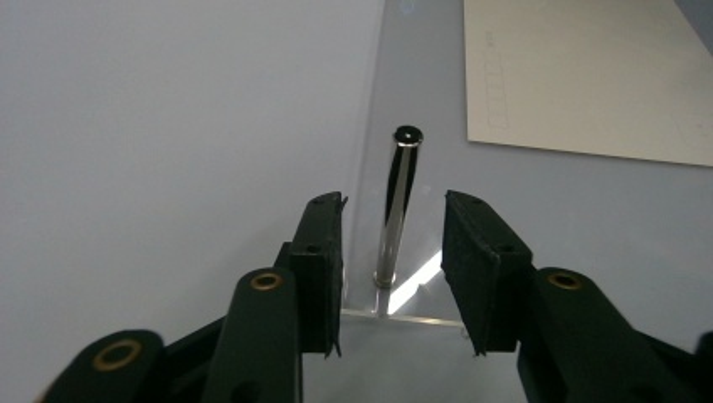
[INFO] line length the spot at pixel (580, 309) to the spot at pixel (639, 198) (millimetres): 116
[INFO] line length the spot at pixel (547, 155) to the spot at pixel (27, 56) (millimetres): 286
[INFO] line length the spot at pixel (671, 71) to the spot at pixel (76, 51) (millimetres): 332
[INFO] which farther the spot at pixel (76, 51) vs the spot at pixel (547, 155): spot at pixel (76, 51)
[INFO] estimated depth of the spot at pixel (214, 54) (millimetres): 209
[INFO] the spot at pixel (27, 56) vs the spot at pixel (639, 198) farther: spot at pixel (27, 56)
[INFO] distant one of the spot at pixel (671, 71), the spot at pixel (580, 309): spot at pixel (671, 71)
